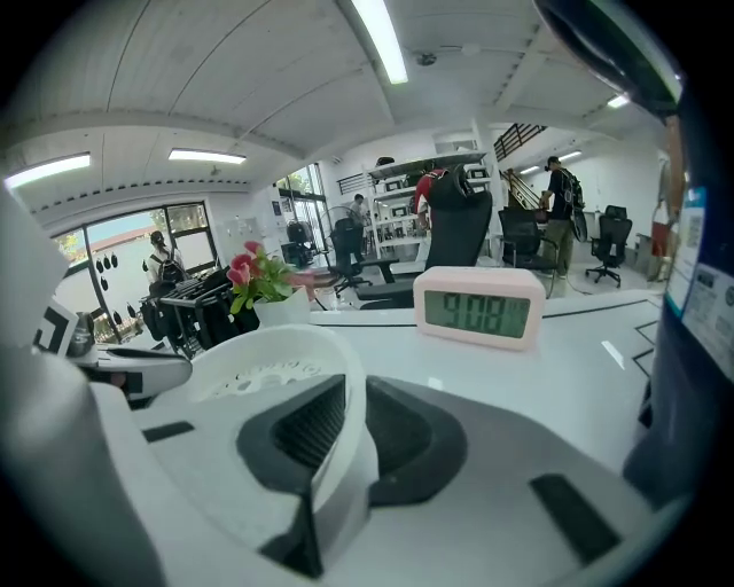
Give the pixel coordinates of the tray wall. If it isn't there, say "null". [287, 355]
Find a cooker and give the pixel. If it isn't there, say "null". null
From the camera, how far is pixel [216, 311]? 49 centimetres.
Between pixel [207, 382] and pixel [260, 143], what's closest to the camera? Pixel [207, 382].
